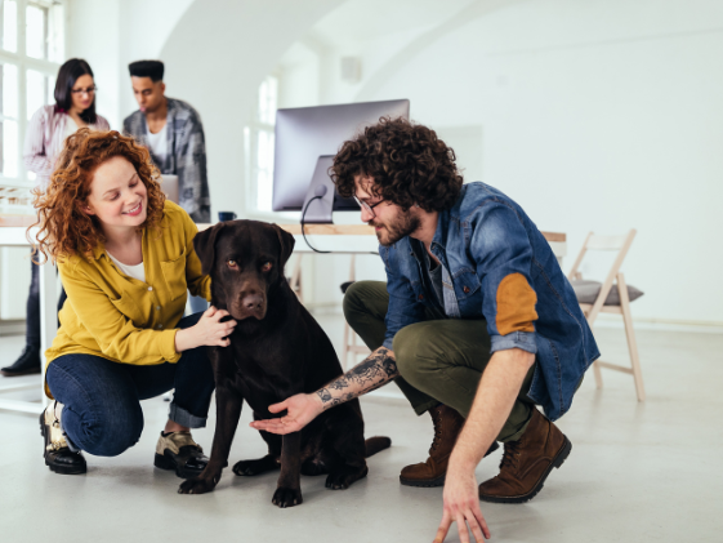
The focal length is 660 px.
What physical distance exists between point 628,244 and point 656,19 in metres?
4.61

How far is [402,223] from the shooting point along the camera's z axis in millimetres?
1427

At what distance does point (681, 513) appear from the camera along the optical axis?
151 cm

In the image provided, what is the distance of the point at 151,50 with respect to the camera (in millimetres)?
5330

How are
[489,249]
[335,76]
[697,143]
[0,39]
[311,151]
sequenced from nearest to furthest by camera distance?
1. [489,249]
2. [311,151]
3. [0,39]
4. [697,143]
5. [335,76]

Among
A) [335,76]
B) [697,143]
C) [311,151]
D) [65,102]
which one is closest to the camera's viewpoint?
[311,151]

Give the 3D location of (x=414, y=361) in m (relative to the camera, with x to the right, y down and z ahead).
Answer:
(0.12, 0.20, 1.48)

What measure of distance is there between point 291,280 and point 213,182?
1.19 m

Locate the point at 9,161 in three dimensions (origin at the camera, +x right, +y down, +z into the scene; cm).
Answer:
(-286, -89, 531)

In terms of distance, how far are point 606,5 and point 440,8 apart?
1.77 m

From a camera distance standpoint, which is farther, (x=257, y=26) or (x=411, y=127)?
(x=257, y=26)

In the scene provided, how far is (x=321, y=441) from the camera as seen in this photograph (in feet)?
5.44

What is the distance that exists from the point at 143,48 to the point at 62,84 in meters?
2.69

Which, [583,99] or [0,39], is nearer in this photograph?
[0,39]

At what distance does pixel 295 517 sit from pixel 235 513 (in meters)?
0.14

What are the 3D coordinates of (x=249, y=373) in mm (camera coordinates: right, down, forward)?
(-263, 239, 1541)

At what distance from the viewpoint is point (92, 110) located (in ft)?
9.95

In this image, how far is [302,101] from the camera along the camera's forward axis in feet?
27.7

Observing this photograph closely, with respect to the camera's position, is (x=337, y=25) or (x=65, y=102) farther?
(x=337, y=25)

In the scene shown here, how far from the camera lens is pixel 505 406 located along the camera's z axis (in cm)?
121

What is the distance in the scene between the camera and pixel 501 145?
763 centimetres

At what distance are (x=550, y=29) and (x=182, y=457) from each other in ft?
22.7

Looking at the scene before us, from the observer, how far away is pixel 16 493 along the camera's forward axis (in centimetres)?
156
